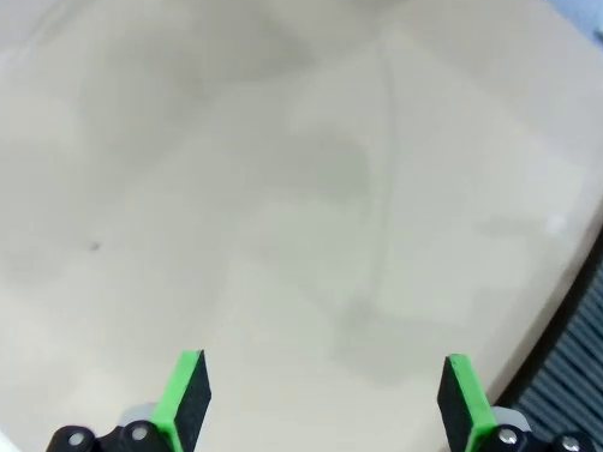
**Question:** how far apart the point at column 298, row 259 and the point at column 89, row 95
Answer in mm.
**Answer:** ~198 millimetres

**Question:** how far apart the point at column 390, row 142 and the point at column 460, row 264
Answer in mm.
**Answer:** ~98 millimetres

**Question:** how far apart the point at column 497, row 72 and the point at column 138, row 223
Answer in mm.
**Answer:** ~293 millimetres

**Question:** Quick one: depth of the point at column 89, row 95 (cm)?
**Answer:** Looks like 29.0 centimetres.

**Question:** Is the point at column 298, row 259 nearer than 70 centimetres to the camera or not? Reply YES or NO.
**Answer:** YES

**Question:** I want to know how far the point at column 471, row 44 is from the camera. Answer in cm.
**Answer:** Depth: 30.8 centimetres.

